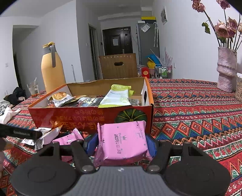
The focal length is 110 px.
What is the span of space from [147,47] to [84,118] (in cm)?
295.1

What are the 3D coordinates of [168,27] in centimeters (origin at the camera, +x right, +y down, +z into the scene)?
(84.6, -146.6, 149.9)

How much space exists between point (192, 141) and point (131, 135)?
14.4cm

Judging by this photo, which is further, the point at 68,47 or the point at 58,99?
the point at 68,47

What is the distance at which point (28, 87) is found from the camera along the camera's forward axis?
545 millimetres

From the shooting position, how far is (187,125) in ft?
0.75

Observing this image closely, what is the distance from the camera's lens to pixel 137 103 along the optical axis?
0.32 metres

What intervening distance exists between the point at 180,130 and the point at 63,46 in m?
3.12

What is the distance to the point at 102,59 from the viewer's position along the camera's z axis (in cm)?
108.0

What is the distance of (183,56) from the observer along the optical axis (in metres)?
1.21

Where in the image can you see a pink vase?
(226, 69)

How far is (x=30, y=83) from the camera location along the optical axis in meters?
0.55

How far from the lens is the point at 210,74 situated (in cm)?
71.1

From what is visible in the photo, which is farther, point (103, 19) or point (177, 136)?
point (103, 19)

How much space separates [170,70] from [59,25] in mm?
2915

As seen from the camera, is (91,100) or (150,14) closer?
(91,100)

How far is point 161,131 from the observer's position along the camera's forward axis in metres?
0.22

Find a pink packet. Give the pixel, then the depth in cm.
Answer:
(122, 141), 11.6 cm

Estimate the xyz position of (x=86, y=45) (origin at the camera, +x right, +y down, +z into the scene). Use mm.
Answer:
(-1001, -1832, 2751)
